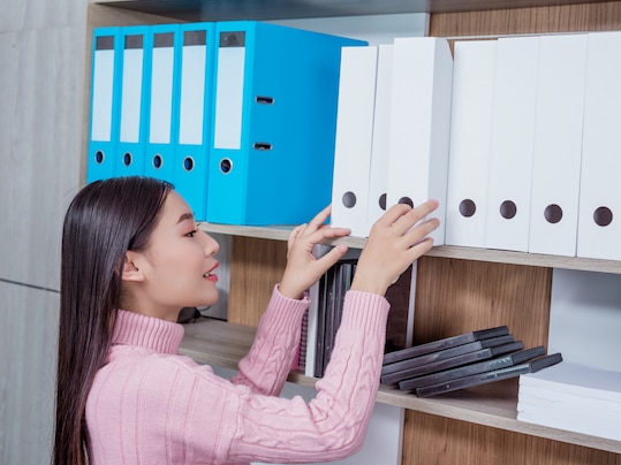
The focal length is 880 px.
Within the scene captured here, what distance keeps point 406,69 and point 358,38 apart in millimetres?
528

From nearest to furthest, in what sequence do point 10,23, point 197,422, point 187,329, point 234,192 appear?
point 197,422, point 234,192, point 187,329, point 10,23

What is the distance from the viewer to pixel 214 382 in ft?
4.46

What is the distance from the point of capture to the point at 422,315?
1825 millimetres

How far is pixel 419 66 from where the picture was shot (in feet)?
4.50

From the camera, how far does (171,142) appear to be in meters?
1.72

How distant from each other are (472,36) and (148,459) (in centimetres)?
100

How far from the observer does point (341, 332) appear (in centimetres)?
141

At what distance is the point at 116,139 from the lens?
1.82m

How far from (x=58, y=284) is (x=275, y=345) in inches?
33.0

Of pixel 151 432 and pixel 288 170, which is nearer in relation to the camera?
pixel 151 432

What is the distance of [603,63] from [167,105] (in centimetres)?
84

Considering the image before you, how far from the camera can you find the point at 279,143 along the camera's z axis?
1.67m

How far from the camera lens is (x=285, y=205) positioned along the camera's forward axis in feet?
5.63

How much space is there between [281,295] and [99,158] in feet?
1.68

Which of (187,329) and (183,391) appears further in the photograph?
(187,329)

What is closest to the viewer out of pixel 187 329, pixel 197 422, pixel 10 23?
pixel 197 422

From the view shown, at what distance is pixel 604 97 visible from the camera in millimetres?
1271

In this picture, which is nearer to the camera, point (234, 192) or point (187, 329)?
point (234, 192)

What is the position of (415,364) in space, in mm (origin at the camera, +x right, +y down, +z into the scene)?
(185, 232, 1549)

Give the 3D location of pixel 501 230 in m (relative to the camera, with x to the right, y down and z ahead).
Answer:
(0.30, 0.00, 1.37)

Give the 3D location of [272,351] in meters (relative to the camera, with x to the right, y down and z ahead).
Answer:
(-0.07, 0.23, 1.69)

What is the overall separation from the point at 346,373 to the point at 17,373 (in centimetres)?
135
